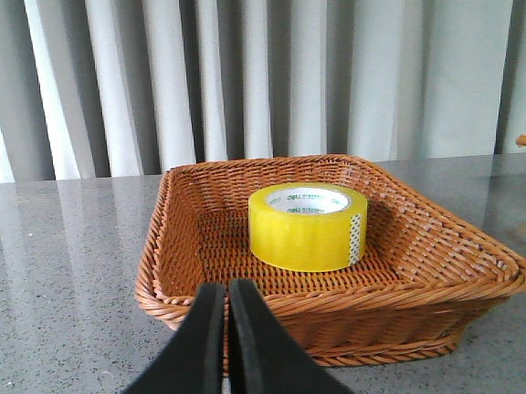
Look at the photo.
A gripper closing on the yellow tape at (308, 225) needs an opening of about 10.5 cm.
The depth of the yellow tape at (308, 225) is 37.9 cm.
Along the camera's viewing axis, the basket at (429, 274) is 35.0 cm out.
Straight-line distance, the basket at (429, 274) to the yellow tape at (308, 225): 10.0 cm.
